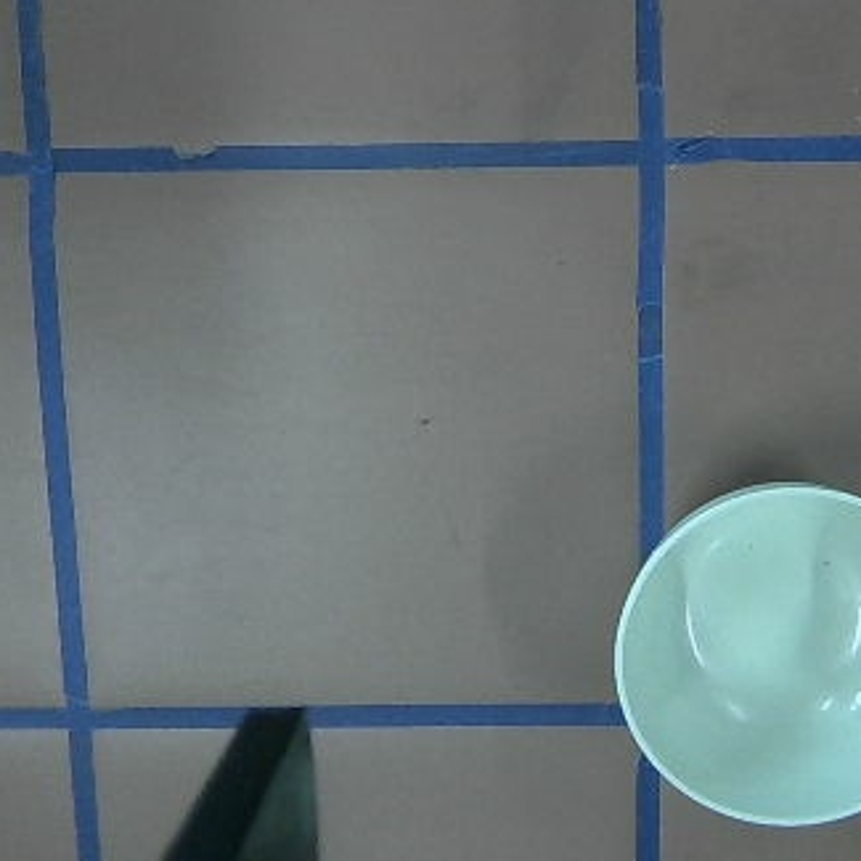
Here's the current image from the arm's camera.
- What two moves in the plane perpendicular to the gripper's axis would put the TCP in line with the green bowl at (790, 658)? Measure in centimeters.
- Right by 7.2 centimeters, then down by 13.7 centimeters
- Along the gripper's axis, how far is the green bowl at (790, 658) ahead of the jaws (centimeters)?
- Approx. 34.5 centimeters
